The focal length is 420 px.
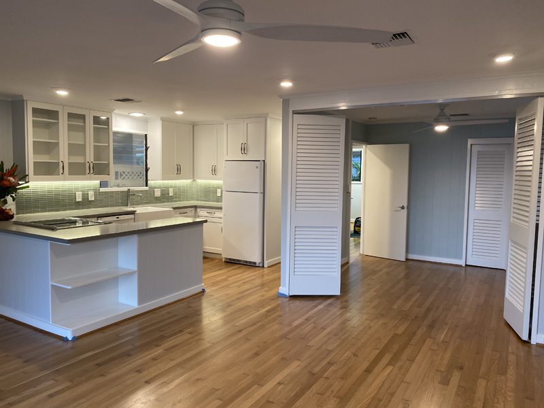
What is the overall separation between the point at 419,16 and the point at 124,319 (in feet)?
11.7

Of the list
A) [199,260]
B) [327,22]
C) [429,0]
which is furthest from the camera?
[199,260]

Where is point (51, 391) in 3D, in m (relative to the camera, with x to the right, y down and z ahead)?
(-1.45, 1.23, 2.77)

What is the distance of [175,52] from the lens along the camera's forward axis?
209 cm

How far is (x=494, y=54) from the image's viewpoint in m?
3.01

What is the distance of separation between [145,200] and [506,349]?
5.49 m

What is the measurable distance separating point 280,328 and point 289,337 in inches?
9.3

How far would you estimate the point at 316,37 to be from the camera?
1914 millimetres

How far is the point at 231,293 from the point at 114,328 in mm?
1517

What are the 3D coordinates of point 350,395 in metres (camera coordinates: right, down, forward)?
(0.52, 1.27, 2.79)

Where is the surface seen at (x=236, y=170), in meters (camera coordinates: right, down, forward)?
(-0.55, -0.52, 6.49)

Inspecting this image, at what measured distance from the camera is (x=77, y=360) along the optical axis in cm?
321

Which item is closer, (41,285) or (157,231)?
(41,285)

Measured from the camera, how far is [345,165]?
6.57 metres

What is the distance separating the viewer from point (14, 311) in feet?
13.2

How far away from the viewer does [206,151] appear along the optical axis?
288 inches

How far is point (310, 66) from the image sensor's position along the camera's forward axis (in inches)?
136

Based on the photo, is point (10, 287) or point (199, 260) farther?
point (199, 260)

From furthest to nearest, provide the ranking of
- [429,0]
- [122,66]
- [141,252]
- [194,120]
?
[194,120] → [141,252] → [122,66] → [429,0]

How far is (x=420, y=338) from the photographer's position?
149 inches

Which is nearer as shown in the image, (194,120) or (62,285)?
(62,285)

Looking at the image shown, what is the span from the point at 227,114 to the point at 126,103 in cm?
155

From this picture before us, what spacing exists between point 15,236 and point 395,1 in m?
3.81
